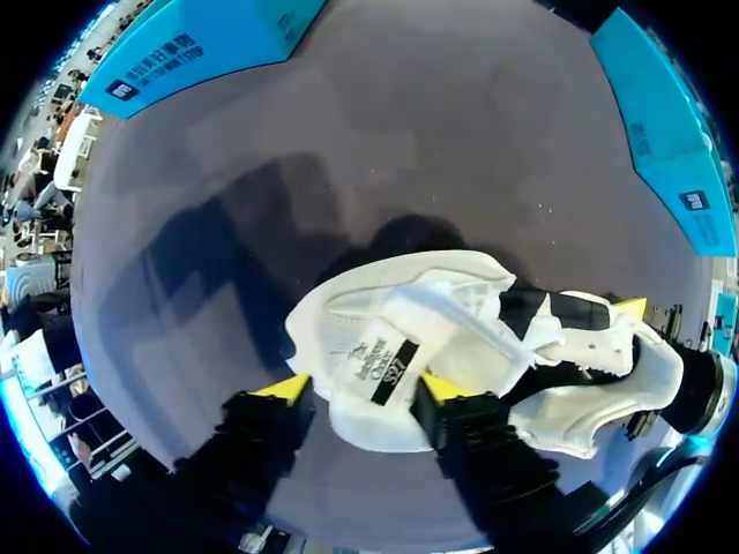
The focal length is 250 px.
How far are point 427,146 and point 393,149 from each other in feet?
0.087

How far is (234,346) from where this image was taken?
0.190 metres

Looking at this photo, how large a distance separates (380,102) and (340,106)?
33mm

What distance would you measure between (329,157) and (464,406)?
0.179 m

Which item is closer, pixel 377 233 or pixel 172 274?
pixel 377 233

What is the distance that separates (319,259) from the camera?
17.5cm

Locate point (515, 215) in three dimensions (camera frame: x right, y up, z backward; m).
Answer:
(0.113, 0.052, -0.158)

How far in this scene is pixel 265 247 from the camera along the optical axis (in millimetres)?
178

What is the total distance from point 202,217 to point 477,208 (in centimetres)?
23.2

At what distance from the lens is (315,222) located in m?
0.172

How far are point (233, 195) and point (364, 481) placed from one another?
30.4 centimetres

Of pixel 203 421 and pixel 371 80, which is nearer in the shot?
pixel 371 80

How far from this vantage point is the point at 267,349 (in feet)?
0.611

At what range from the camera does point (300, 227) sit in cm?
17.4

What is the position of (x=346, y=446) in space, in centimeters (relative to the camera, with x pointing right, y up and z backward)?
(-1.9, -15.1, -18.9)

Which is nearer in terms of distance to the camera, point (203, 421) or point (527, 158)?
point (527, 158)

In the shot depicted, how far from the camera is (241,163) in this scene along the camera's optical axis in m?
0.173

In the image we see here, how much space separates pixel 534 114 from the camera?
144mm

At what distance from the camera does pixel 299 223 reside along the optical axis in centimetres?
17.4

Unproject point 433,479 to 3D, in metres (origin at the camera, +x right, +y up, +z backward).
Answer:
(0.068, -0.205, -0.186)

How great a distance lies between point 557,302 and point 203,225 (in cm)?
27.3
